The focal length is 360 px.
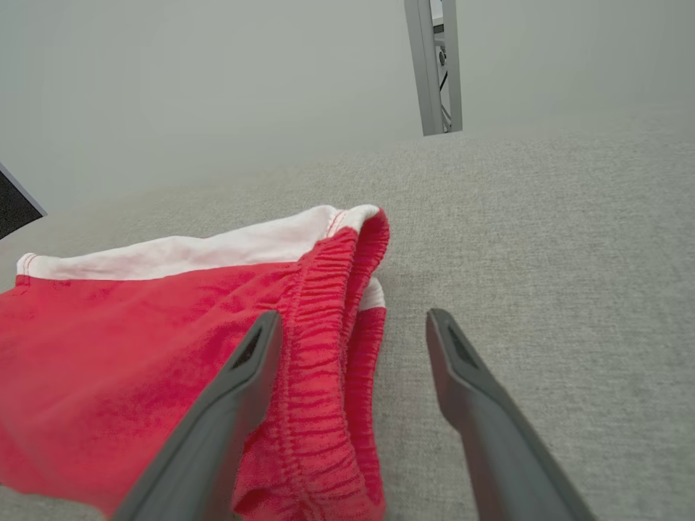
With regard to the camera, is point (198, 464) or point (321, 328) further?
point (321, 328)

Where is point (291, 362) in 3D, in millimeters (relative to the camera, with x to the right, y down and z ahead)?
(-17, 31, 104)

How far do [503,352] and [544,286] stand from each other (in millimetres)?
40

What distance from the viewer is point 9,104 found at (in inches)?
29.11

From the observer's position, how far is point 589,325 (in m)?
0.136

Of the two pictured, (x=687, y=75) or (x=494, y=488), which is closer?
(x=494, y=488)

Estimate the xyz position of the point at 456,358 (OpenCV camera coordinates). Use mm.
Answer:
(27, 24, 87)

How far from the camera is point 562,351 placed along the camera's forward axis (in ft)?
0.430

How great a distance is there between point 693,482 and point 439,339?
0.281 ft

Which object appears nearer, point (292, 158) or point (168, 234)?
point (168, 234)

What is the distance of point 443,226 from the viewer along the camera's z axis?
20.6 centimetres

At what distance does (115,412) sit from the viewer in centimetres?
13.6

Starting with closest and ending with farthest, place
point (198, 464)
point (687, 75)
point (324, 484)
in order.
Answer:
1. point (198, 464)
2. point (324, 484)
3. point (687, 75)

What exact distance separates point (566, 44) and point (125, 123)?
0.769m

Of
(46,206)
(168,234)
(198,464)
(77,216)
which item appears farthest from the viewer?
(46,206)

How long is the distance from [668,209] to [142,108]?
2.609 feet

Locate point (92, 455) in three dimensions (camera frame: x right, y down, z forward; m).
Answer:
(-0.099, 0.075, 0.130)

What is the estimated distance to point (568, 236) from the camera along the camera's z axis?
176 mm

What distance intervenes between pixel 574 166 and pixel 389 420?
19.8cm

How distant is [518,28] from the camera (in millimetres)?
509

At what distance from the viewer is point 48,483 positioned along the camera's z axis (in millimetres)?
136

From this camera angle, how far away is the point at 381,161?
311mm

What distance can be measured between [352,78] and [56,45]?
53.5cm
